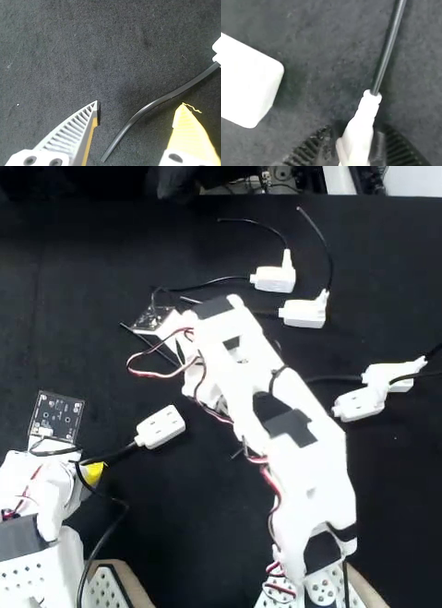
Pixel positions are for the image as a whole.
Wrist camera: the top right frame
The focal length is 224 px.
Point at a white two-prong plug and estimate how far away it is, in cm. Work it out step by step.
Location: (357, 147)
Edges: (341, 136), (371, 141)
Apparent span = sqrt((371 - 341)^2 + (141 - 136)^2) = 30 px
Real span ≈ 1.6 cm
Depth = focal length * real span / apparent span = 224 * 1.6 / 30 = 11.9 cm
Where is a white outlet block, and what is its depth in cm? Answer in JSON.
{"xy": [234, 80], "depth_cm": 10.0}
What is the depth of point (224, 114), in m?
0.103
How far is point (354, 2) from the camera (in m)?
0.089
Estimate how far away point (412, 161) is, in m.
0.097
